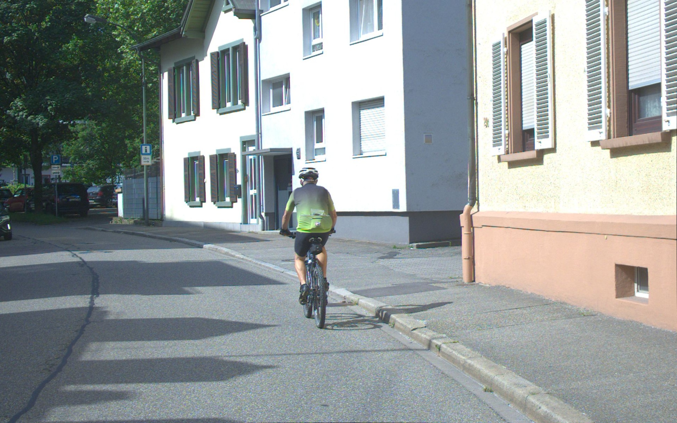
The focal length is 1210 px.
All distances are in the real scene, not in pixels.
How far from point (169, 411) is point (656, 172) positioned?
512 cm

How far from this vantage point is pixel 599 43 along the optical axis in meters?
12.2

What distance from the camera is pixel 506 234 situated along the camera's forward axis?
15.6 meters

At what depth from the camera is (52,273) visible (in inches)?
890

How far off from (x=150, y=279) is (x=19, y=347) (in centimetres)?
828

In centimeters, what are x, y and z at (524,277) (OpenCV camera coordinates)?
(231, 86, 1483)

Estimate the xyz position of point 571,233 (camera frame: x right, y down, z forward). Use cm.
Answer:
(253, 28, 1305)

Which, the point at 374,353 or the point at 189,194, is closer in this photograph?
the point at 374,353

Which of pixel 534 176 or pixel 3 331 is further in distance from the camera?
pixel 534 176

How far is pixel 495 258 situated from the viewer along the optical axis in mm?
16077

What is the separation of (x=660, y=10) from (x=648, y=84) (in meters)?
0.70

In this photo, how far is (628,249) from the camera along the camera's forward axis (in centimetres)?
1142

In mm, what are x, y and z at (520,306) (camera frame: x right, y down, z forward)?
(2048, 1104, 13450)

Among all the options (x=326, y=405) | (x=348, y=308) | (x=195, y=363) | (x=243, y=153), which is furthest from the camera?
(x=243, y=153)

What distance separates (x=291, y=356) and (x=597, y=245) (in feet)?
10.9

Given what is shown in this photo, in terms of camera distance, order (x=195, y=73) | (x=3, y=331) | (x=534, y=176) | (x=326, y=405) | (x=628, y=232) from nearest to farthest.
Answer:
1. (x=326, y=405)
2. (x=628, y=232)
3. (x=3, y=331)
4. (x=534, y=176)
5. (x=195, y=73)

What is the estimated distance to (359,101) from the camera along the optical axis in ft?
99.3

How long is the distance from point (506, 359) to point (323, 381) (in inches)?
61.9

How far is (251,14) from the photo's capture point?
35.7 metres

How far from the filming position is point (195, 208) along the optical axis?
140 ft

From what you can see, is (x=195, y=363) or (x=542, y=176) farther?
(x=542, y=176)

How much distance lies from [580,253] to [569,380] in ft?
13.6

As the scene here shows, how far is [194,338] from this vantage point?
12.4 m
